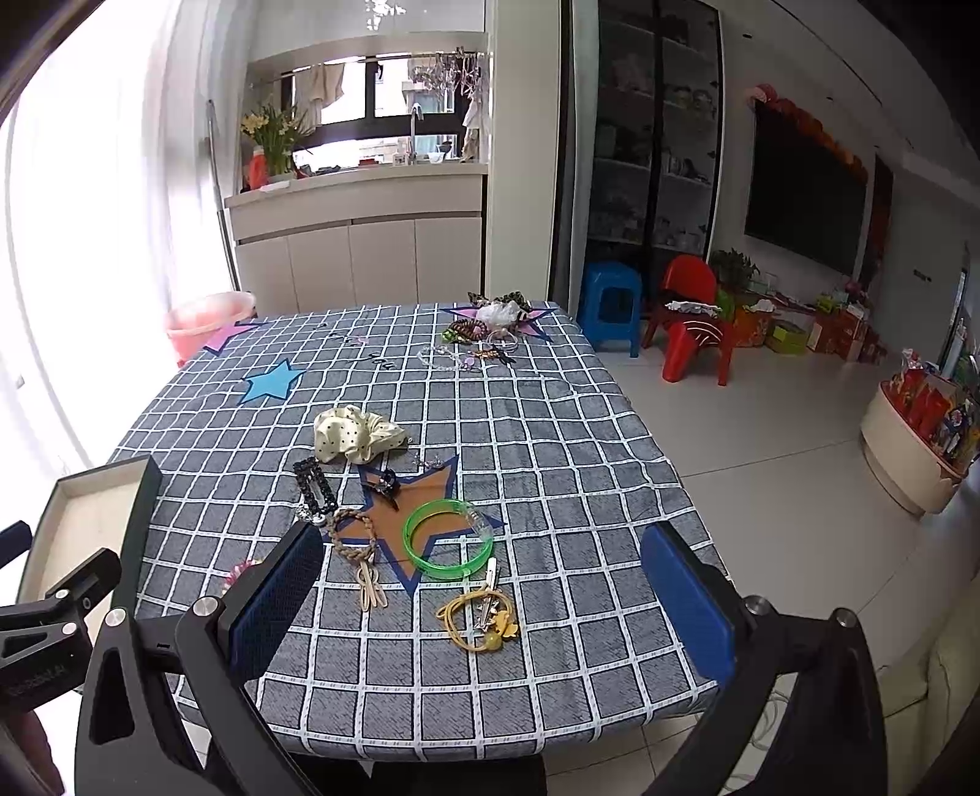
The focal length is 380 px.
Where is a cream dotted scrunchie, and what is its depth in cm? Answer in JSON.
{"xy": [355, 431], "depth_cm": 36.2}
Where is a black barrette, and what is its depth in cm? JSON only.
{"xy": [314, 483], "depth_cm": 35.9}
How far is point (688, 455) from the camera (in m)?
1.256
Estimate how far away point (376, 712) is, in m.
0.190
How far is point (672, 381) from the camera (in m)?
1.648
